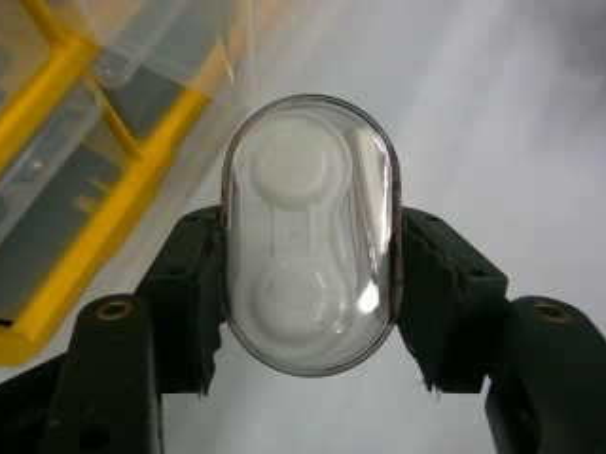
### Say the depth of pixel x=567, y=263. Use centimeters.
26.8 centimeters.

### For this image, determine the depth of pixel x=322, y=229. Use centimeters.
8.2 centimeters.

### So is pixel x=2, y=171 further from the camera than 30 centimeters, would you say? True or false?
False.

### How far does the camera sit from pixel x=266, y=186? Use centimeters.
8.2 centimeters.

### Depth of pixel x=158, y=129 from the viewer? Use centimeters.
25.5 centimeters.

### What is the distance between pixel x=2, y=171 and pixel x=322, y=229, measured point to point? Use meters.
0.143 meters.

